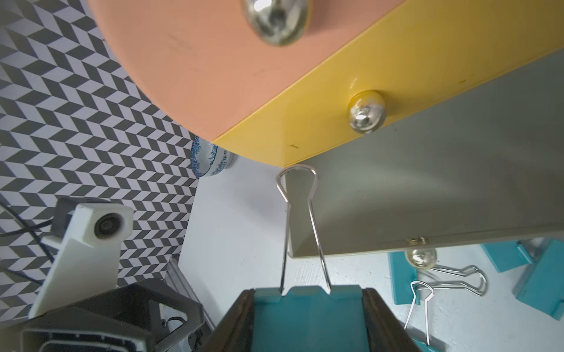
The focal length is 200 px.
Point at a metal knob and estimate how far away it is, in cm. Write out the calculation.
Pixel: (279, 18)
Edges: (249, 23), (308, 23)
Size in the image = 308 − 249 = 59 px
True size ≈ 1.8 cm
Distance = focal length × true size / size in the image = 200 × 1.8 / 59 = 6.1 cm
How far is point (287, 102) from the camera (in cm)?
11.3
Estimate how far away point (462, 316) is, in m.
0.173
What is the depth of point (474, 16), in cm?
7.1
